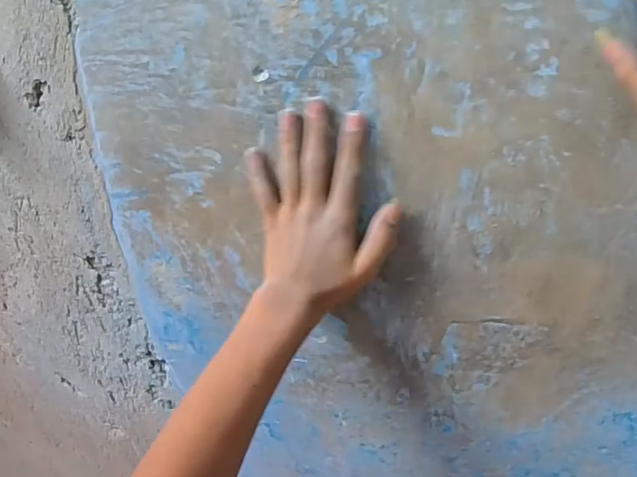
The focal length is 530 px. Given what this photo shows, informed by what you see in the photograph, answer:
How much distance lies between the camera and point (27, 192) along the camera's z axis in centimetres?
54.4

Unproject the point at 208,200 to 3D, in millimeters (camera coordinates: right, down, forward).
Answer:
(-104, -35, 483)

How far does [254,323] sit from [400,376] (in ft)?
0.64

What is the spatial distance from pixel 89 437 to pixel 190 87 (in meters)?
0.58

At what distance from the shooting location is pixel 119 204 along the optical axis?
517 mm

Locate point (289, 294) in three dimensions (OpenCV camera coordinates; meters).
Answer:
(-0.023, 0.044, 0.420)

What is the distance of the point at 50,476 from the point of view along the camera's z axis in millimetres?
844

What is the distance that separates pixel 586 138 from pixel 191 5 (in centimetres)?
34.8

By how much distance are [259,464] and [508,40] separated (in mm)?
572

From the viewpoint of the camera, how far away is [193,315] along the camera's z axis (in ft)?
1.81

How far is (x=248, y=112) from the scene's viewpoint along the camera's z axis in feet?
1.44

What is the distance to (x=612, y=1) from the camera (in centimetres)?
32.1

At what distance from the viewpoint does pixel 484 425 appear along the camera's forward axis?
52.2 centimetres

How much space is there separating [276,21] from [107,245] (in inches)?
11.85

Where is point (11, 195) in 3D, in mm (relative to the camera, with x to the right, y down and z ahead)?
(-377, -52, 552)

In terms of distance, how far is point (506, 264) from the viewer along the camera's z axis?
1.434 ft

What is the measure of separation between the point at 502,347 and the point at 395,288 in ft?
0.40

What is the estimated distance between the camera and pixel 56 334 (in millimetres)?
633
